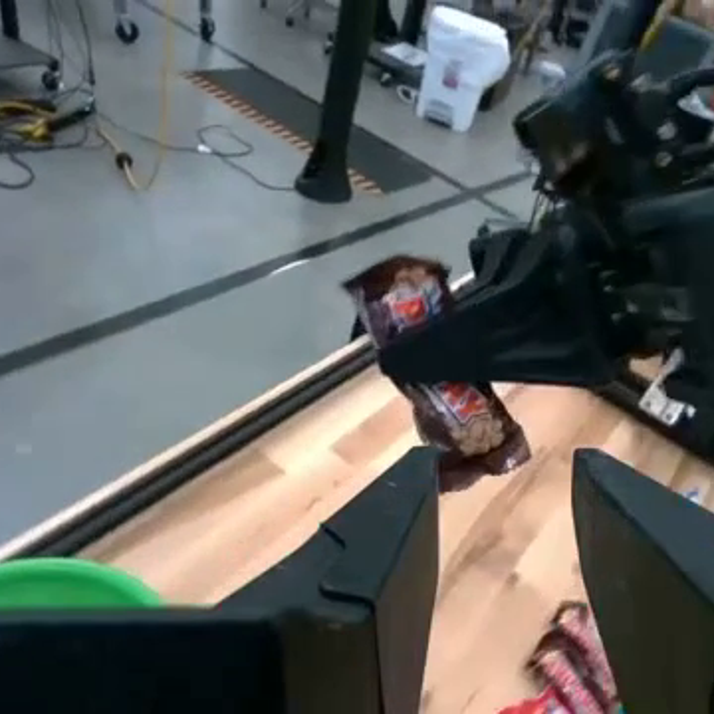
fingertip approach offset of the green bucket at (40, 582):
190 mm
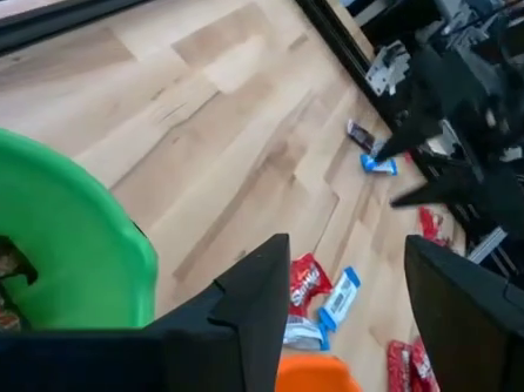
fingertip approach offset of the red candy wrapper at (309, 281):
286 mm
